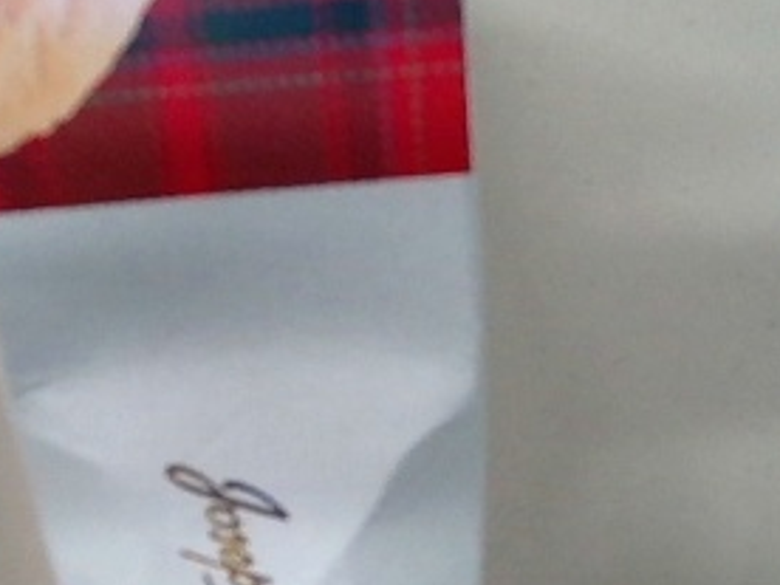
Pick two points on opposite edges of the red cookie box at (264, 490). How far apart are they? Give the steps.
Physical span ~ 4.5 cm
Opposite edges: (35, 505), (481, 477)
Apparent span = sqrt((481 - 35)**2 + (505 - 477)**2) = 447 px
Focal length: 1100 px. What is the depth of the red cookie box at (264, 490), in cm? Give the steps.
Depth = focal length * physical span / apparent span = 1100 * 4.5 / 447 = 11.1 cm
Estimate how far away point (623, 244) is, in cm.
16.3
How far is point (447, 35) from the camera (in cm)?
9.3
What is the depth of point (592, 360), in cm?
17.0
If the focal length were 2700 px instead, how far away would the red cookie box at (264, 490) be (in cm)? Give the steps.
Depth = focal length * physical span / apparent span = 2700 * 4.5 / 447 = 27.2 cm
